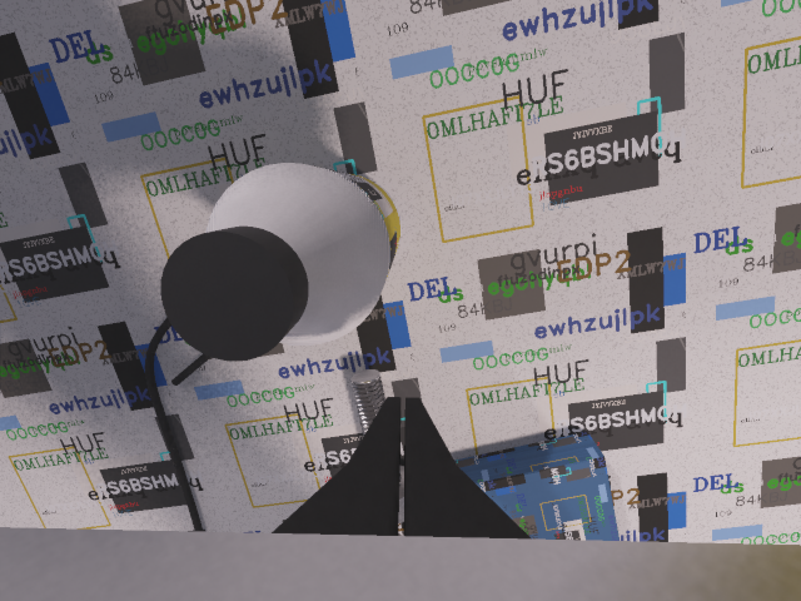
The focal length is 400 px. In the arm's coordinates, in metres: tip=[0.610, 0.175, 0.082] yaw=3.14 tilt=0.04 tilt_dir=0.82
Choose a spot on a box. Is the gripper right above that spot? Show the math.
Box: at (550, 487)
Spot straight below the gripper: (412, 276)
Gap right in the picture ≈ 0.093 m
Gap up in the picture ≈ -0.134 m
Picture right, in the arm's axes = (cos(yaw), sin(yaw)) = (cos(3.14), sin(3.14)) = (-1.000, 0.002)
Picture up, in the arm's axes = (-sin(yaw), cos(yaw)) = (-0.002, -1.000)
Move = gap right × picture right + gap up × picture up = 0.093 × (-1.000, 0.002) + (-0.134) × (-0.002, -1.000) = (-0.093, 0.134) m
Target = tip + move = (0.610, 0.175) + (-0.093, 0.134) = (0.517, 0.309) m
Length of the move = √((-0.093)² + 0.134²) = 0.163 m
Lined up (within 0.02 m)? 0.163 ≥ 0.02, so no
